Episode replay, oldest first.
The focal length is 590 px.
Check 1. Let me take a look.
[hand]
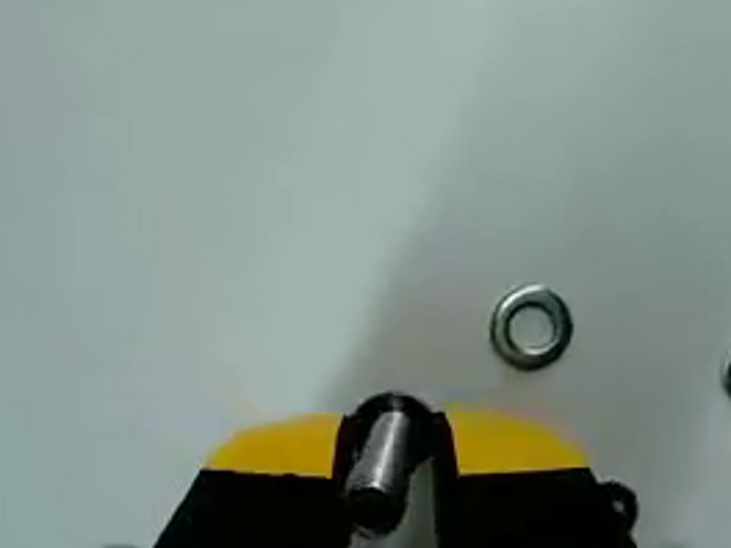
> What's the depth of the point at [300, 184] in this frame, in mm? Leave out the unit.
149
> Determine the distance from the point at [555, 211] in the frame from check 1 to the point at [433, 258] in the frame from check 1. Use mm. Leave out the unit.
32
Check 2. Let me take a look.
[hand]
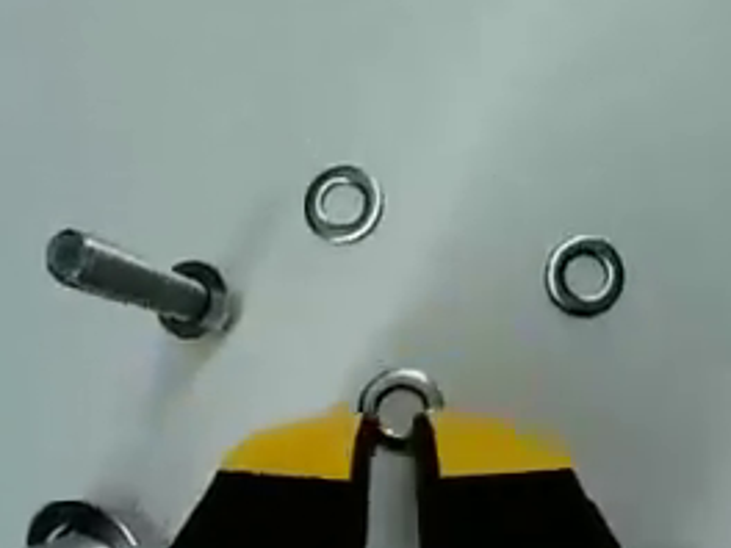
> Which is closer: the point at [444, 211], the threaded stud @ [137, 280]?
threaded stud @ [137, 280]
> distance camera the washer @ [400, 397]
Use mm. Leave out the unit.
136
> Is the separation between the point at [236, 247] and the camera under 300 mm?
Yes.
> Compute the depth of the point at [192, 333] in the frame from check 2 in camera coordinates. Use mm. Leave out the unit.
139
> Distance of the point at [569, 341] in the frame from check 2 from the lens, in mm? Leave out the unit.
134
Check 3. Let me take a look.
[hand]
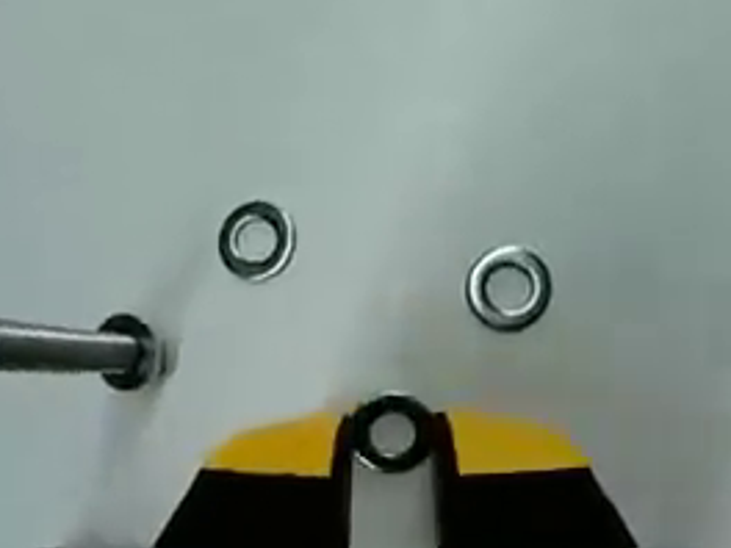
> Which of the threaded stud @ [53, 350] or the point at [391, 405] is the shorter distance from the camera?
threaded stud @ [53, 350]
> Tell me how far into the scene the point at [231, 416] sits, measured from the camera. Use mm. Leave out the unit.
140
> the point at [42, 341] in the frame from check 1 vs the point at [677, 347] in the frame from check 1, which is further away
point at [42, 341] in the frame from check 1
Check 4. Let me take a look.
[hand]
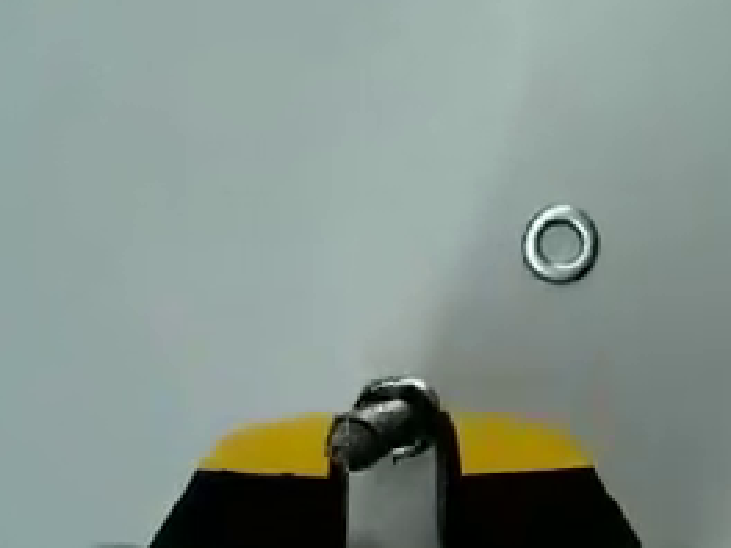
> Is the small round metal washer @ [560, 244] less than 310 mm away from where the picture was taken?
Yes.
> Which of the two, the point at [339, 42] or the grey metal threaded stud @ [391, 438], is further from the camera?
point at [339, 42]
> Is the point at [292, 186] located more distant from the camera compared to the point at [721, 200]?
Yes.
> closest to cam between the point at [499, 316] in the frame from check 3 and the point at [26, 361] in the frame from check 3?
point at [26, 361] in the frame from check 3
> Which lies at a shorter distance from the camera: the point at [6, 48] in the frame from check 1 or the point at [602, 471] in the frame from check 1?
point at [602, 471] in the frame from check 1
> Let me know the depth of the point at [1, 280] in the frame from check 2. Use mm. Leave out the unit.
153
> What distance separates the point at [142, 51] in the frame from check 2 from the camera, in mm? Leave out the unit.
162
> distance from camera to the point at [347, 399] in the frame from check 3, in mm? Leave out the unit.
137
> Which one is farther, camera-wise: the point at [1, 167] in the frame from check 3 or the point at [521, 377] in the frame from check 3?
point at [1, 167] in the frame from check 3
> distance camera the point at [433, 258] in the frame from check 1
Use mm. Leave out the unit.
142
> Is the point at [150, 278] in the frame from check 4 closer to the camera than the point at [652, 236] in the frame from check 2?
No.
